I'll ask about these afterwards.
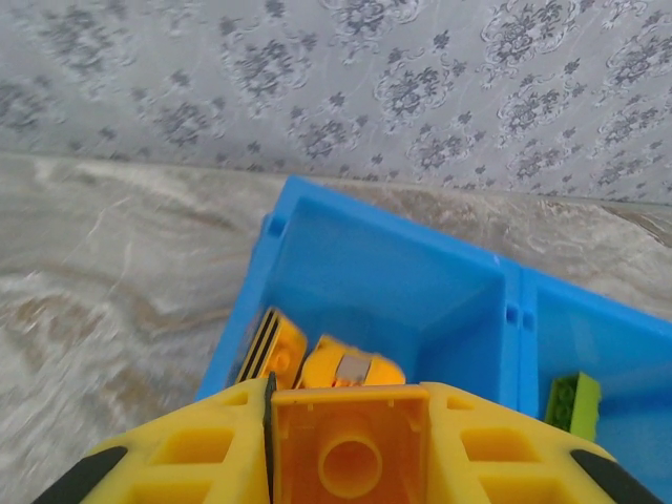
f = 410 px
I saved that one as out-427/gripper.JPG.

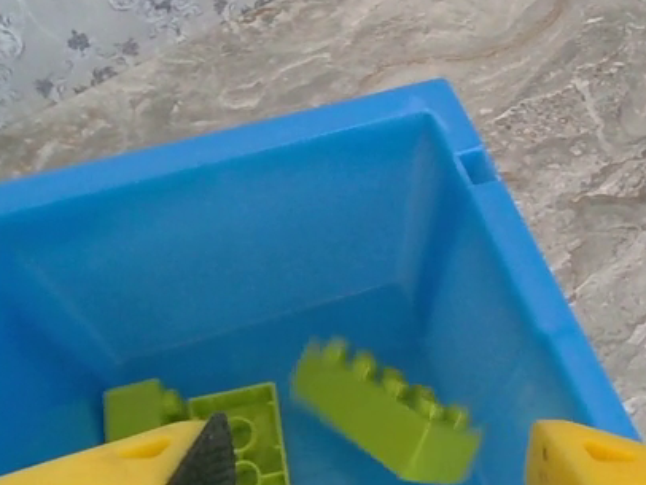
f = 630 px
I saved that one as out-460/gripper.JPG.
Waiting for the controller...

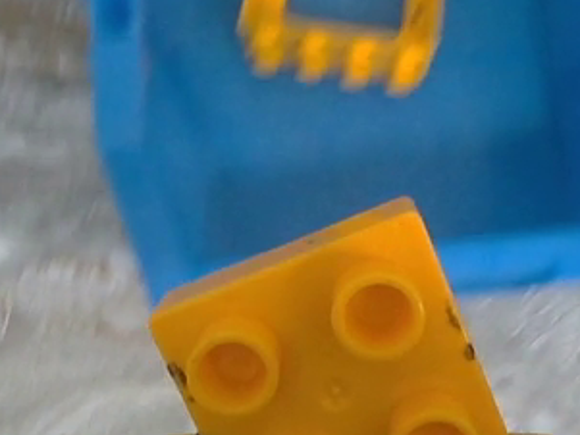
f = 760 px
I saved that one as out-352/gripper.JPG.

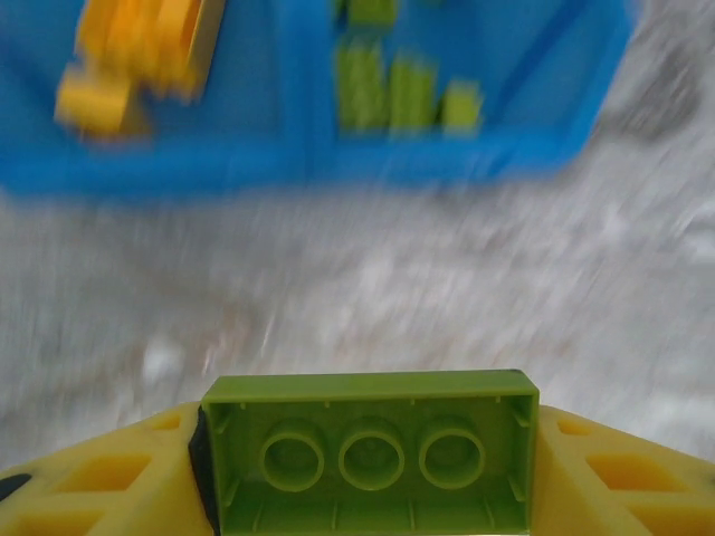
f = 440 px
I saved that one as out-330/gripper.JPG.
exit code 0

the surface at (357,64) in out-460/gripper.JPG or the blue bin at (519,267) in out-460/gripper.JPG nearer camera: The blue bin at (519,267) in out-460/gripper.JPG
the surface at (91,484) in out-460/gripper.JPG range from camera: 7.4 centimetres
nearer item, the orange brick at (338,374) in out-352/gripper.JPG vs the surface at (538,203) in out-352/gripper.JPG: The orange brick at (338,374) in out-352/gripper.JPG
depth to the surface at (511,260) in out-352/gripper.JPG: 21.3 centimetres
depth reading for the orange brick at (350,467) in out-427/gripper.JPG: 7.6 centimetres
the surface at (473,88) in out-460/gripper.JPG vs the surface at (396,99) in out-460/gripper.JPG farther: The surface at (473,88) in out-460/gripper.JPG
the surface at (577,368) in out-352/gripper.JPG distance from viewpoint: 26.2 centimetres
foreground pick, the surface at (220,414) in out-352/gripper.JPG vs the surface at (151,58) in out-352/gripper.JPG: The surface at (220,414) in out-352/gripper.JPG
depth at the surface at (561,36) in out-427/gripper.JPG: 29.5 centimetres
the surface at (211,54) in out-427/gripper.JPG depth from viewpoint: 27.5 centimetres
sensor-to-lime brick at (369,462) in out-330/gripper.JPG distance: 8.6 centimetres
